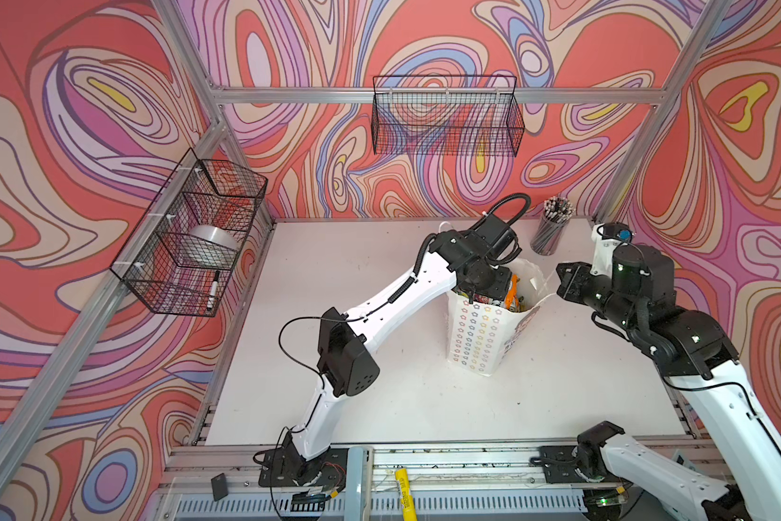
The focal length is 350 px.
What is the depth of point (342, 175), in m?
1.142
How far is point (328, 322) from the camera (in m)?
0.509
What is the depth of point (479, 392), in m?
0.858
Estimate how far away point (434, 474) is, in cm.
73.8
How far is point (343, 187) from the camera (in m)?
1.180
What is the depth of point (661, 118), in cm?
96.4
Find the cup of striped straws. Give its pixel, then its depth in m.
(558, 210), 1.016 m
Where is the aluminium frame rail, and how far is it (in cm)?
(378, 95), 90.1 cm
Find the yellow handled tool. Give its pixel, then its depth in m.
(401, 474), 0.719 m
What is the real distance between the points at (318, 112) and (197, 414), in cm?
85.1
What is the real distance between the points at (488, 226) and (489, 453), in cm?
52.0
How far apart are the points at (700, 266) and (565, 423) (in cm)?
49.3
